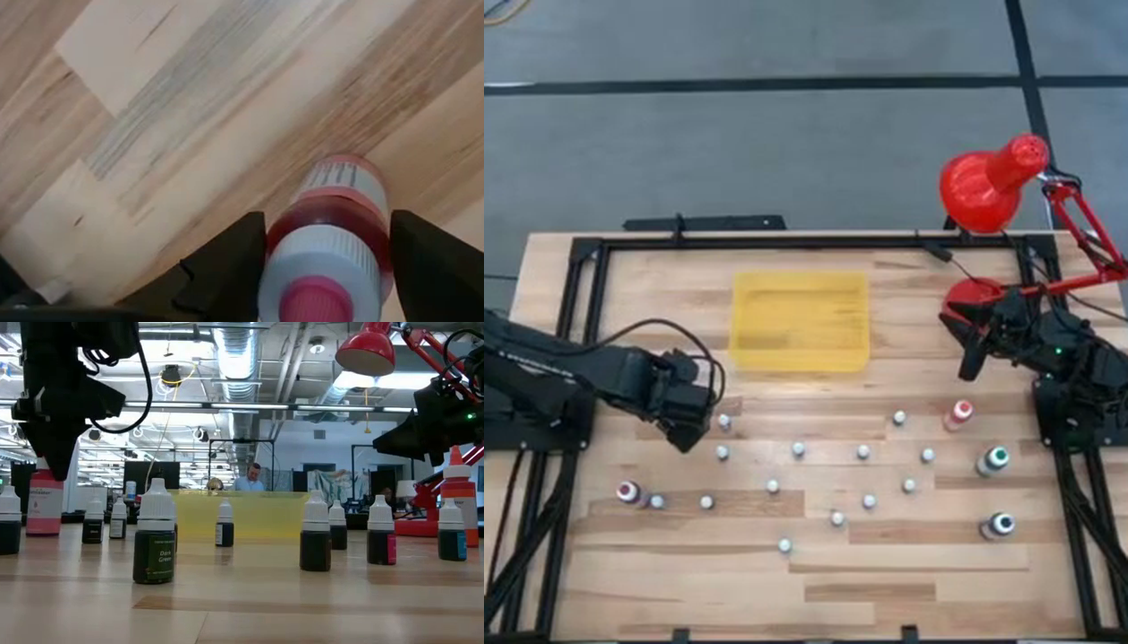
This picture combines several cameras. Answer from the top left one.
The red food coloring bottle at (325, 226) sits 12 millimetres from the gripper's fingertips.
